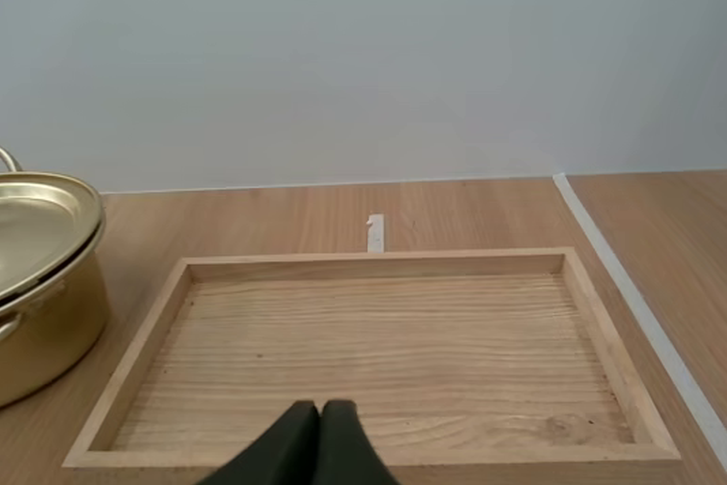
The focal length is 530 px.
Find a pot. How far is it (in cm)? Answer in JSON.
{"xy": [26, 308], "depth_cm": 25.9}
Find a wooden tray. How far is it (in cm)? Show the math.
Position in the image: (485, 369)
Opposite edges: (110, 379), (635, 370)
Size in pixels = √((635 − 110)² + (379 − 370)²) = 525 px
Physical size ≈ 26.1 cm
Distance = focal length × physical size ÷ size in pixels = 530 × 26.1 ÷ 525 = 26.3 cm
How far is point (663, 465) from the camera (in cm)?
21.9
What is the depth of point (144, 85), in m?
0.43
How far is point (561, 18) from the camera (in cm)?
40.1
